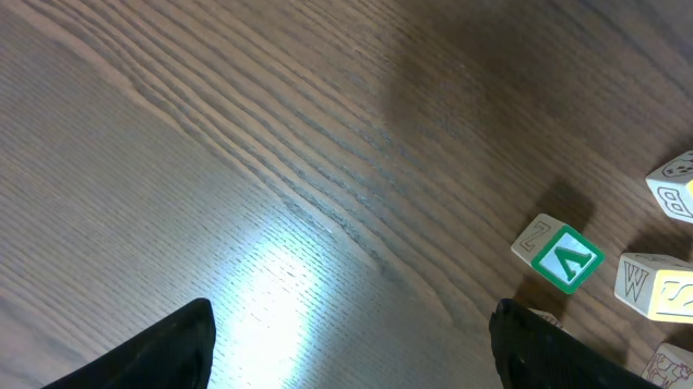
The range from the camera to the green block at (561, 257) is 19 centimetres.
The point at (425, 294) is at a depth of 24 centimetres.
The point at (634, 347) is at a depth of 23 centimetres.
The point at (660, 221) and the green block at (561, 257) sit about 8 centimetres from each other.
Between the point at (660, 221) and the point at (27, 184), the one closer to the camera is the point at (660, 221).
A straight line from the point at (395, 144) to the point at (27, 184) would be 26 centimetres long.
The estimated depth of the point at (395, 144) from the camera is 22 centimetres.
